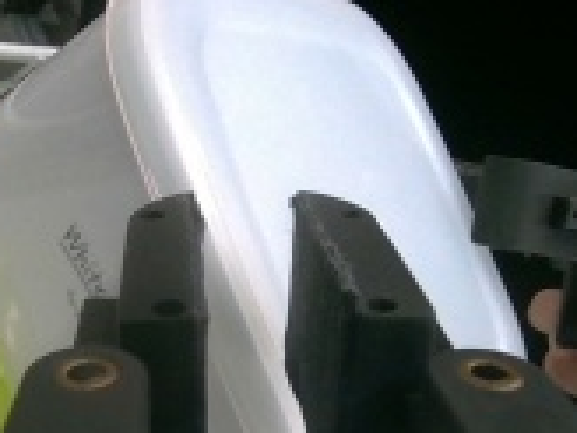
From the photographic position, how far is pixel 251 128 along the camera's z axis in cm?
13.0

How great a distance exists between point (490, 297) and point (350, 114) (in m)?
0.07

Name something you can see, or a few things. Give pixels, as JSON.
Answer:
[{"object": "white lidded container", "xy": [276, 103]}]

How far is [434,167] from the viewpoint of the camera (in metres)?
0.21

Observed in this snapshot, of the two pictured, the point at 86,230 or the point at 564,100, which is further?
the point at 564,100

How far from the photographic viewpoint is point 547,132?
1.25m

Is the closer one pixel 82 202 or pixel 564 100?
pixel 82 202

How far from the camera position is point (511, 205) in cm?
20.6

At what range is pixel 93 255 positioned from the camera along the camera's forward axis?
0.384ft

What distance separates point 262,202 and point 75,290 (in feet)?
0.11

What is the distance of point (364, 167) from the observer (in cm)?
17.7

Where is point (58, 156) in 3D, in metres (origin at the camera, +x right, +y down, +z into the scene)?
(-0.038, -0.010, 0.122)

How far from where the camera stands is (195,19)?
0.12 metres

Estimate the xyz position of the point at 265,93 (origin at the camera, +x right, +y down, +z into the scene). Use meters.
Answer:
(-0.005, -0.022, 0.141)

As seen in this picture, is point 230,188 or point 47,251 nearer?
point 230,188

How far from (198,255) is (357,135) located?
9.3 cm

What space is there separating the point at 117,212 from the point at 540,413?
0.215 feet

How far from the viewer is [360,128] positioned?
18.2cm
